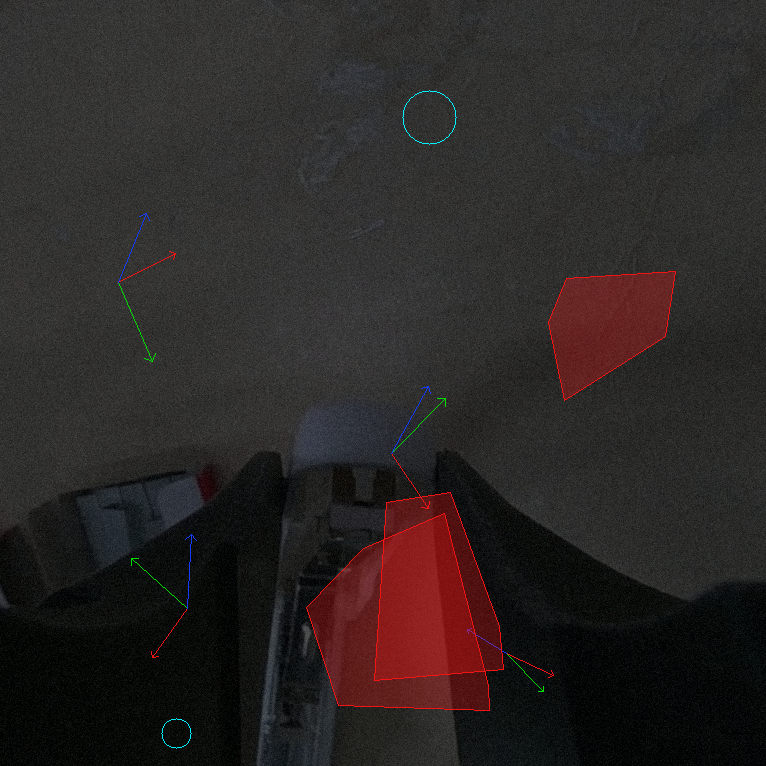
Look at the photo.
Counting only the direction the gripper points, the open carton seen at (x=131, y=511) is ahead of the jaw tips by 4.5 cm.
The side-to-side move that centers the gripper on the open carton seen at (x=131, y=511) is 8.5 cm left.
